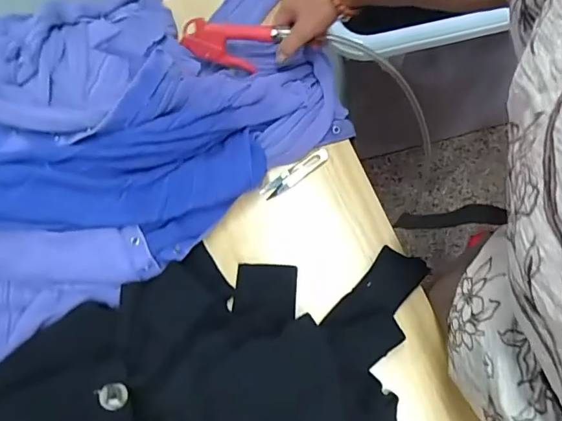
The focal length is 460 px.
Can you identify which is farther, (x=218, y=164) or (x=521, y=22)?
(x=218, y=164)

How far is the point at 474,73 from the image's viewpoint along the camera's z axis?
3.503 ft

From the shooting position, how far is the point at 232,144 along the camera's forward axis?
595 mm

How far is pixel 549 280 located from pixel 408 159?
1.16 meters

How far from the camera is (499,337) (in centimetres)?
35.0

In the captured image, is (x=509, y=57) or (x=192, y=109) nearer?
(x=192, y=109)

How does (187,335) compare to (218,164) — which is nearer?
(187,335)

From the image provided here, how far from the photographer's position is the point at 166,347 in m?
0.52

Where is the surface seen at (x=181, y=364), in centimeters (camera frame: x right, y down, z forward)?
(-10.6, 16.5, 50.3)

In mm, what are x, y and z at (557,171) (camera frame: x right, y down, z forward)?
(144, -20, 232)

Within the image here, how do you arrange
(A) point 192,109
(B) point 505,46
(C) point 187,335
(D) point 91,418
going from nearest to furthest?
(D) point 91,418 → (C) point 187,335 → (A) point 192,109 → (B) point 505,46

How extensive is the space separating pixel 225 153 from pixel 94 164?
15.7cm

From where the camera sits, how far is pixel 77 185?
1.652 ft

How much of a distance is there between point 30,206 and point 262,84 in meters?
0.31

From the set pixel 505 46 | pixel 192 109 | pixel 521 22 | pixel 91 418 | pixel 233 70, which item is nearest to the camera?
pixel 521 22

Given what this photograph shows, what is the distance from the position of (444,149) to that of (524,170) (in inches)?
46.68

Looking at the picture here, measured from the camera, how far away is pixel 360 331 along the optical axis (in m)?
0.53

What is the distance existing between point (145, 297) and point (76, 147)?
0.18 m

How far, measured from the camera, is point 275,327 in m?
0.51

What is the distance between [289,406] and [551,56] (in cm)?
39.8

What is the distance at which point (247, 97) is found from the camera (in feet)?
1.95

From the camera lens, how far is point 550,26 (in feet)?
0.75

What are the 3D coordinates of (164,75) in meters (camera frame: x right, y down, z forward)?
(-0.142, -0.166, 0.576)
